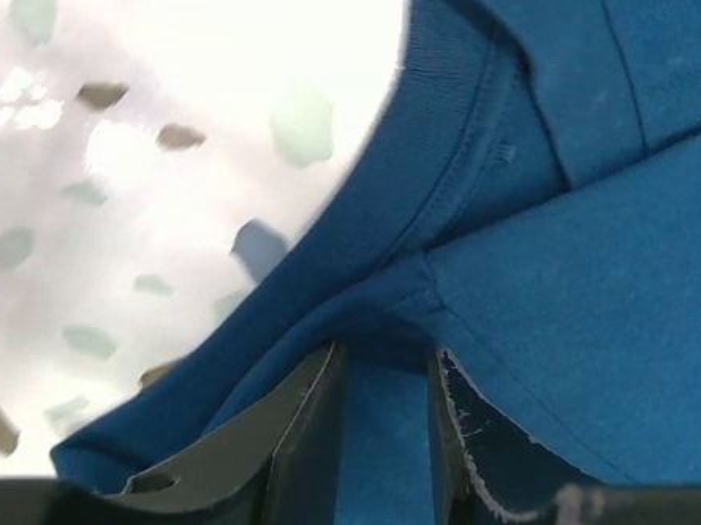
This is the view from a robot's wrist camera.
Q: how far away is point (192, 250) from the camera in this shot
Tell me briefly.
A: 0.14 m or so.
Q: How much distance separates the camera from point (679, 386)? Tell me briefly.
A: 0.16 m.
Q: Estimate how far from the lens point (15, 415) is. Tell me briefly.
A: Estimated at 0.15 m.
Q: How far is it from point (86, 383) over to point (621, 279)? Tell me briefly.
A: That's roughly 0.13 m.
Q: what depth is point (378, 258) at
Tell me briefly.
A: 0.14 m, roughly.
Q: Point (564, 283) is how far from the camera? Tell me briefly.
A: 0.15 m, roughly.
Q: What's the range from the camera to point (621, 279)? Tell me briefly.
A: About 0.15 m from the camera.
Q: What is the distance between the camera and point (86, 383)? Tell me briefly.
A: It's about 0.15 m away.
